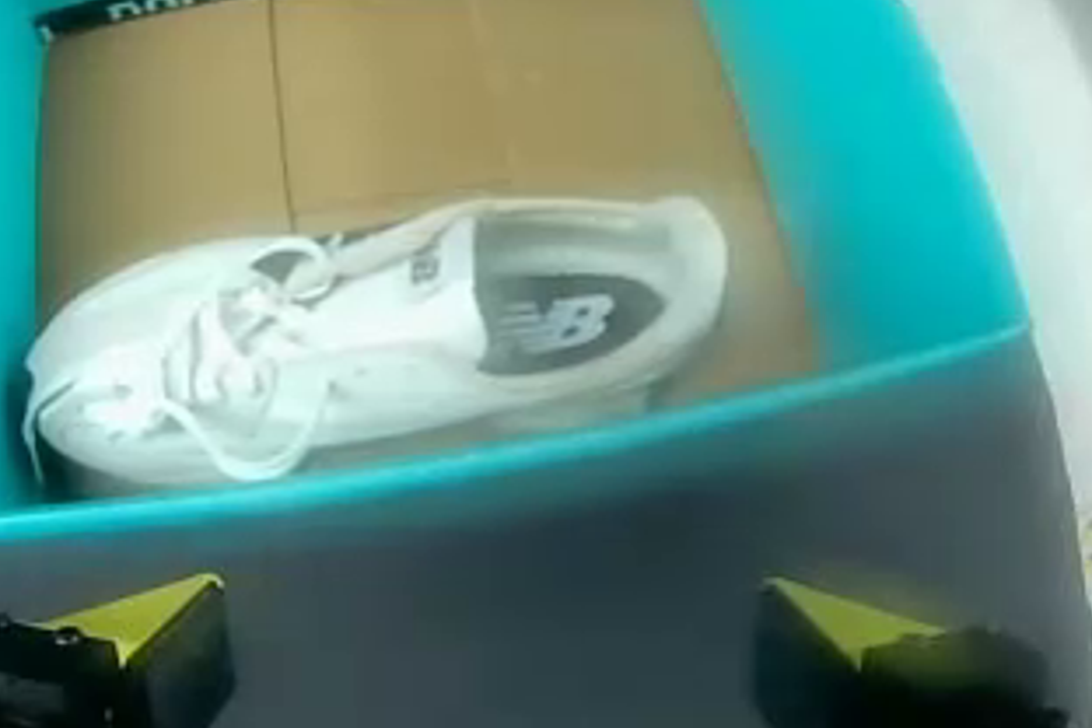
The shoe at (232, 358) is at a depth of 25.3 centimetres.
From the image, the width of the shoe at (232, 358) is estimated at 6.8 centimetres.
